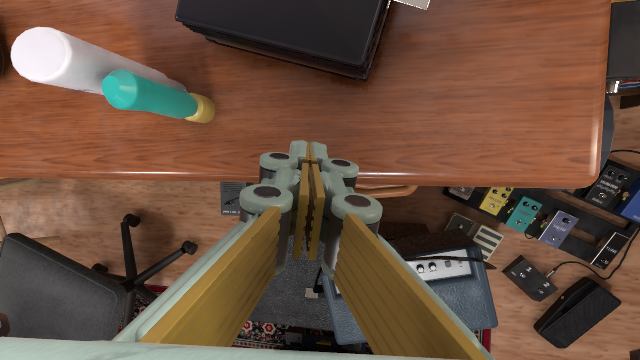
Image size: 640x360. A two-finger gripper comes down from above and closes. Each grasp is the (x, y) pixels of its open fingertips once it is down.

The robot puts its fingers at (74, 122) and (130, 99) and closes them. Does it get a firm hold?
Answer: No

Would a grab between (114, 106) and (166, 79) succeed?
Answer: Yes

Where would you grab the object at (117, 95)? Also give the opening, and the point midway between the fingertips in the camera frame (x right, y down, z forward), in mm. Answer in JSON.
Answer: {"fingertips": [[134, 122], [145, 64]], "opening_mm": 59, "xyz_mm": [-181, -86, 311]}

